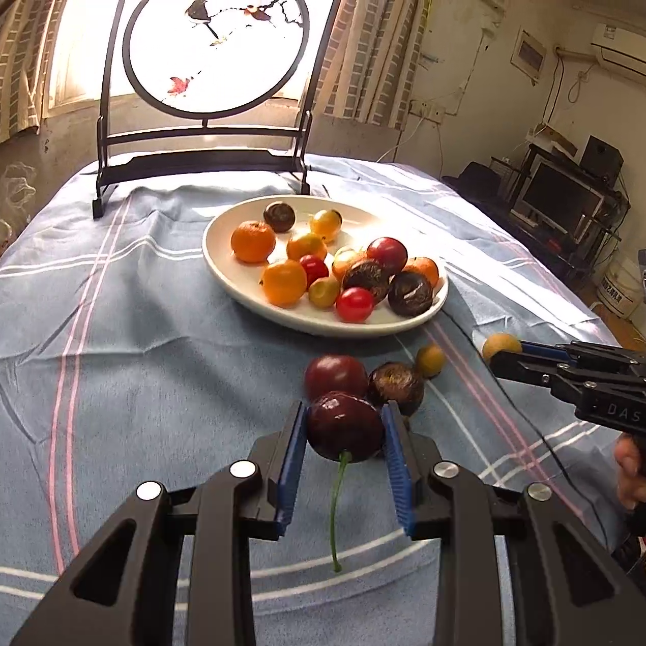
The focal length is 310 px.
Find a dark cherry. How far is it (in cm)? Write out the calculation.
Location: (345, 426)
Edges: (344, 455), (347, 393)
Size in pixels = √((347 − 344)² + (455 − 393)²) = 62 px
Physical size ≈ 2.3 cm
Distance from the camera = focal length × physical size ÷ size in pixels = 310 × 2.3 ÷ 62 = 11.5 cm
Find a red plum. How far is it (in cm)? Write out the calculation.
Location: (335, 375)
Edges: (303, 380), (366, 374)
Size in pixels = √((366 − 303)² + (380 − 374)²) = 63 px
Physical size ≈ 4.0 cm
Distance from the camera = focal length × physical size ÷ size in pixels = 310 × 4.0 ÷ 63 = 19.7 cm
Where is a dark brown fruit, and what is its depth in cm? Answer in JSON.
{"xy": [396, 385], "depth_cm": 21.2}
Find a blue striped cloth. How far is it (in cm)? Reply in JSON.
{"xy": [118, 382], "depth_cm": 17.8}
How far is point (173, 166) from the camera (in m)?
0.40
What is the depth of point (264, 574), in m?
0.12
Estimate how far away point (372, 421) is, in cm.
10.9
